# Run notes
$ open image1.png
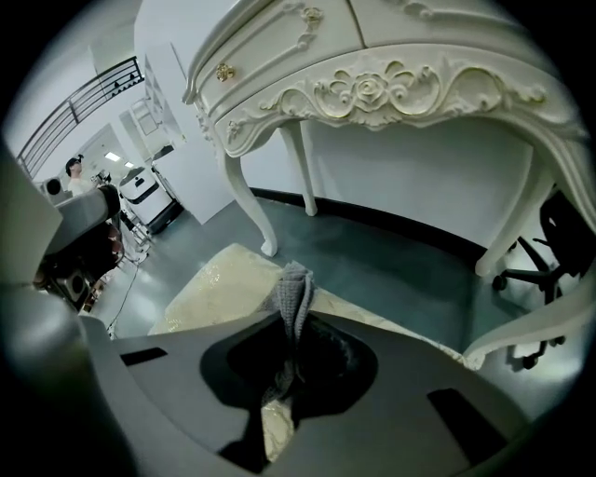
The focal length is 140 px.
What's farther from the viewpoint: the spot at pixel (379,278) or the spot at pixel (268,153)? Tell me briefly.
The spot at pixel (268,153) is more distant.

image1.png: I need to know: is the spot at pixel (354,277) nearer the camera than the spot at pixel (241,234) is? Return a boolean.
True

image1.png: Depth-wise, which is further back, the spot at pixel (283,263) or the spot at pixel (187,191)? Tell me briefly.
The spot at pixel (187,191) is further.

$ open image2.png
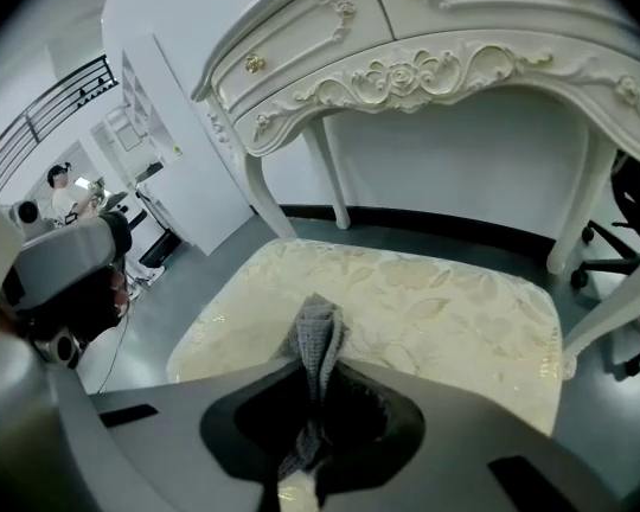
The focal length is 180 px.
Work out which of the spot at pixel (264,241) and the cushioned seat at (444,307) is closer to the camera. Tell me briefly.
That would be the cushioned seat at (444,307).

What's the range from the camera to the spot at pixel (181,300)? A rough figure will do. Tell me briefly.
Around 1.13 metres.

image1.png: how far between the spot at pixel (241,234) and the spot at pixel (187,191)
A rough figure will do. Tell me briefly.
About 0.76 metres apart.

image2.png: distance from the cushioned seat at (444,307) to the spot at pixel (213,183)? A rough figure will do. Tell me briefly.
Just about 1.64 metres.

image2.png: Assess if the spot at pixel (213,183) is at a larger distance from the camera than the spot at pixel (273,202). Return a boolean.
True

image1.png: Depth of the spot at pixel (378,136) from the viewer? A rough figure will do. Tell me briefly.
It's about 0.40 metres away.

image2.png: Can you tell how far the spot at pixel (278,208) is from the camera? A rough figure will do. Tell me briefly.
It's about 0.57 metres away.

